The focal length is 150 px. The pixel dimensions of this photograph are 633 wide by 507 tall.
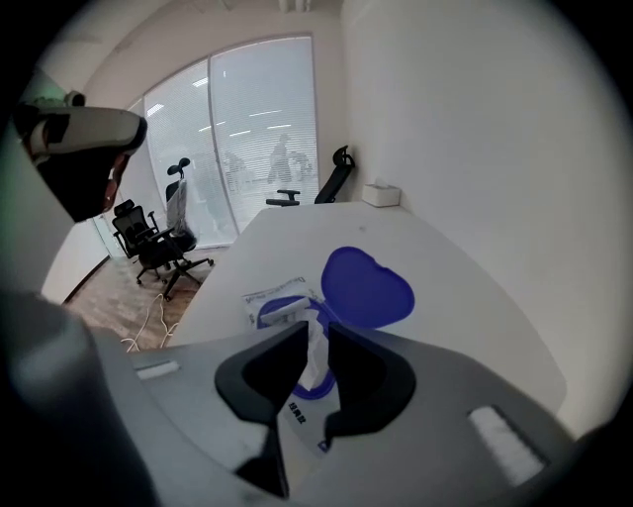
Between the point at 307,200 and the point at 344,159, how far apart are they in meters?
0.638

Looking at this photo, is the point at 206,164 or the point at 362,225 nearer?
the point at 362,225

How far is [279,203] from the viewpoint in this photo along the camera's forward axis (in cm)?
100.4

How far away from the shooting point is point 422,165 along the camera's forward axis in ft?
1.278

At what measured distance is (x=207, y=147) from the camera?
1.158m

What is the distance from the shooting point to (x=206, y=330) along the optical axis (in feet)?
0.517

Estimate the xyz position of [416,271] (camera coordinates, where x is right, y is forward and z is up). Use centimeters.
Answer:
(17.5, 24.3, -4.1)

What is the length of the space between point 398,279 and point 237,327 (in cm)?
25.0

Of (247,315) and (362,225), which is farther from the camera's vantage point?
(362,225)

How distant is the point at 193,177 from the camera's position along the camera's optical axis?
130.6cm

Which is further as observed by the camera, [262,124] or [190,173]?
[190,173]

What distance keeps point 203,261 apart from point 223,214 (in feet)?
1.987

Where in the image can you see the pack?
(270,303)

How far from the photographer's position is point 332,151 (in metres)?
1.301

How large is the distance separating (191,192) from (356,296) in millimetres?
2133

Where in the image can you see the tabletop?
(466, 297)

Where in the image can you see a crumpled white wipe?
(313, 358)

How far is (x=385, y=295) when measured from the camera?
0.205 metres

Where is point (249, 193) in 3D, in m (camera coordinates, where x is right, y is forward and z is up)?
(-0.782, 1.489, 0.613)

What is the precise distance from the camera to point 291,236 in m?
0.379
